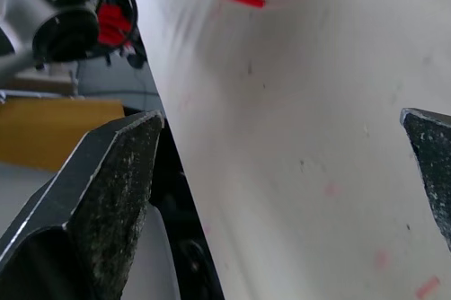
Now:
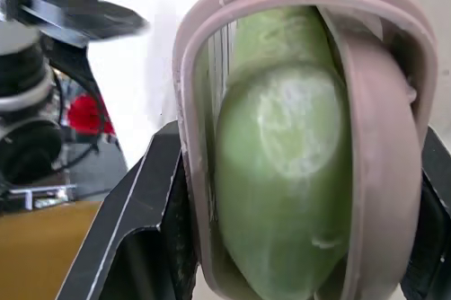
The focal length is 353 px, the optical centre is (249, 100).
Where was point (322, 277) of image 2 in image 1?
on the gripper
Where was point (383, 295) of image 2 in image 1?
on the gripper
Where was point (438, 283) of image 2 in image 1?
on the gripper
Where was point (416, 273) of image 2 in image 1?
on the gripper
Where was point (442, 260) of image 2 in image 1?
on the gripper
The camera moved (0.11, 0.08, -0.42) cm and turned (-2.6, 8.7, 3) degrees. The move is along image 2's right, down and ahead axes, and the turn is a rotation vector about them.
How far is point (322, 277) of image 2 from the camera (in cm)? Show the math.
Same point in image 1: it moves with the camera, so can't triangulate
Estimated depth ≈ 6.2 cm
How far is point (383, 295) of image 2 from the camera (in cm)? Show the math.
Same point in image 1: it moves with the camera, so can't triangulate
Estimated depth ≈ 6.0 cm
